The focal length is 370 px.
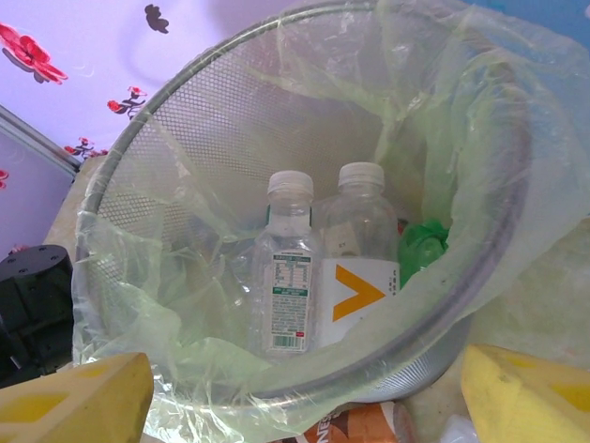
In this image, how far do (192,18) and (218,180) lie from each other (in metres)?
0.318

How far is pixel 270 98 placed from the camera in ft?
1.026

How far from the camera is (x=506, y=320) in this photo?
36.4 cm

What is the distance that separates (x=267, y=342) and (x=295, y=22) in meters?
0.233

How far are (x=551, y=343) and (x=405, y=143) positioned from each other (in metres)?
0.240

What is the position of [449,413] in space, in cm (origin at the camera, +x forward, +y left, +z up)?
(34.4, -14.8, -18.4)

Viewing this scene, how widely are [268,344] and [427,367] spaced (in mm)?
143

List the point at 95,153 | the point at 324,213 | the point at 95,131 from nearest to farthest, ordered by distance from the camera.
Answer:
1. the point at 324,213
2. the point at 95,131
3. the point at 95,153

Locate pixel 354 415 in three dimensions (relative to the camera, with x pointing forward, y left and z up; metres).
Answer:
(0.331, -0.054, -0.177)

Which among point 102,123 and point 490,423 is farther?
point 102,123

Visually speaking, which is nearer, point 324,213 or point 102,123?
point 324,213

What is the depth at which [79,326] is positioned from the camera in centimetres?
19.2

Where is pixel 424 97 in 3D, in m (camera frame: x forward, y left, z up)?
(0.238, -0.085, 0.082)

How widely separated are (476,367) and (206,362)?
11.8 cm

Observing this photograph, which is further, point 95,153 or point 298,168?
point 95,153

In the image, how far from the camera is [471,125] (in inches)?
7.24

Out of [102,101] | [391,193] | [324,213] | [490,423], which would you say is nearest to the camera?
[490,423]

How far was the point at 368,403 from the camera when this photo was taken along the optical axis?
1.098ft

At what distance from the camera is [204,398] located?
14.6 cm

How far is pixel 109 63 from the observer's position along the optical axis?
0.600 m

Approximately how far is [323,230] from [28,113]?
0.733 metres

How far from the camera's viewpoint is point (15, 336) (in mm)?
329

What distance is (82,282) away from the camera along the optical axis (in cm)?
21.1
